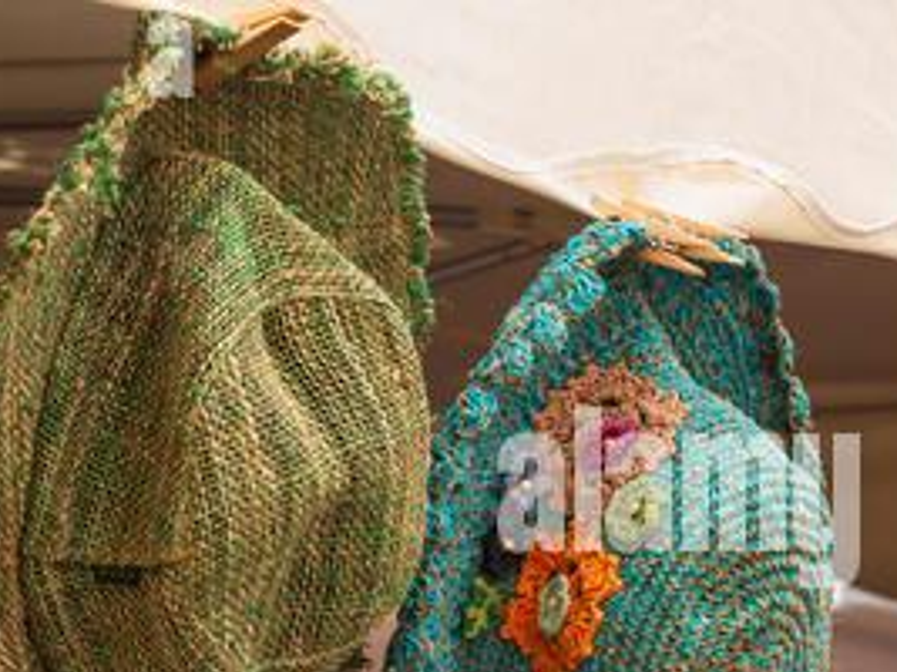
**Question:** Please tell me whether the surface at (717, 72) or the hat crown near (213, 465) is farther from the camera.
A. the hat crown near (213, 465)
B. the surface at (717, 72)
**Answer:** B

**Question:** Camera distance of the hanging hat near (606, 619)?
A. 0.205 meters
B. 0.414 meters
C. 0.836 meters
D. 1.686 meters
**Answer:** D

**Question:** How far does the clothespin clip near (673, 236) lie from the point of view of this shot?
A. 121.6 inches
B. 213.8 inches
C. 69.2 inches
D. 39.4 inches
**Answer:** C

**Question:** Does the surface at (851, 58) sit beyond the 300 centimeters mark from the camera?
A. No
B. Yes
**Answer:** A

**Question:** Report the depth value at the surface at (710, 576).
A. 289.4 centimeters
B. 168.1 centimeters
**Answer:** B

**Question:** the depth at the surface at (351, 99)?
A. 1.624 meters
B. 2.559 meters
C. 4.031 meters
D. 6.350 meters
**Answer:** A

